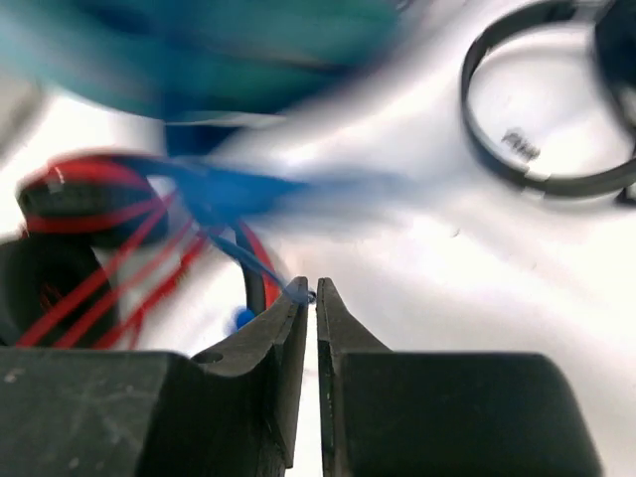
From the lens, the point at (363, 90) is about 328 mm away.
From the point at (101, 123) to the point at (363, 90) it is 243 mm.
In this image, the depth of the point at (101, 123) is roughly 360 mm.
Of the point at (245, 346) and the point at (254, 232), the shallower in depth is the point at (245, 346).
